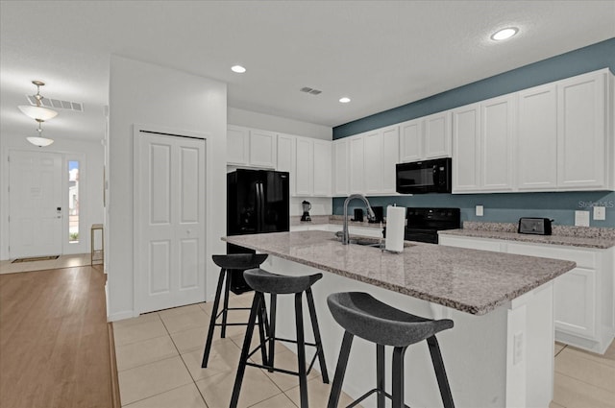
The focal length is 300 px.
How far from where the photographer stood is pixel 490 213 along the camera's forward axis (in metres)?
3.55

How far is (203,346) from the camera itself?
99.1 inches

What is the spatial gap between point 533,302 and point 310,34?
2547 mm

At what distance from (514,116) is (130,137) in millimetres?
3951

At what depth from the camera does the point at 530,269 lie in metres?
1.34

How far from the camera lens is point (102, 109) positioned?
16.0 ft

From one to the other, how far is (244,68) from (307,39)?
933 millimetres

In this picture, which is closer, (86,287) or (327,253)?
(327,253)

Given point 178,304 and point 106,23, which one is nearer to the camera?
point 106,23

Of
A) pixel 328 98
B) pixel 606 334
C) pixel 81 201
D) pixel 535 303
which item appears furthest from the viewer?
pixel 81 201

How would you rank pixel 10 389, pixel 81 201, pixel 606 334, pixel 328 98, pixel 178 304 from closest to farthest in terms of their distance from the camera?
pixel 10 389, pixel 606 334, pixel 178 304, pixel 328 98, pixel 81 201

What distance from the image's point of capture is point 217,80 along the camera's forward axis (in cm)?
369

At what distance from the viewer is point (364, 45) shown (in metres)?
2.88

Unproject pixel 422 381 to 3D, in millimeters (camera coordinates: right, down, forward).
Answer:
(539, 834, 1429)

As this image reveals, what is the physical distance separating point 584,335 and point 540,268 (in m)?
1.76

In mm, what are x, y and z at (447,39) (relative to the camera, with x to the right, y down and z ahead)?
(1260, -1480, 2744)

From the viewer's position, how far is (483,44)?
9.23 ft

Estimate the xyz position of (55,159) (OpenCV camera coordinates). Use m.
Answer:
(-5.59, -0.98, 6.75)

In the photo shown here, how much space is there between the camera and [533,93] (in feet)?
9.71

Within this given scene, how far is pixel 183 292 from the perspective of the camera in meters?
3.47

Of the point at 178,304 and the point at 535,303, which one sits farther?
the point at 178,304

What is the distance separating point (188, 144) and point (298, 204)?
92.5 inches

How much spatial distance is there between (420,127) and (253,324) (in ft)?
11.1
